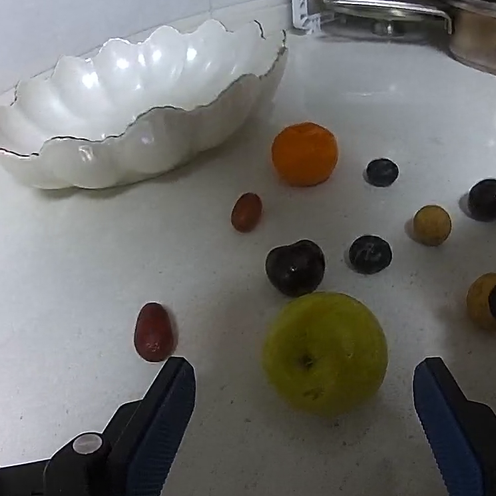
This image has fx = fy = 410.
What's the actual width across the large green apple near (325, 347)? [cm] Number only.
=> 4.5
At what distance from the camera does the red fruit near (154, 335) appear? [cm] Number only.
=> 17.9
What's the depth of the large green apple near (325, 347) in this frame? [cm] Number only.
=> 13.8
What's the distance from my viewpoint to the white scalloped bowl near (117, 116)? [cm] Number only.
=> 37.7
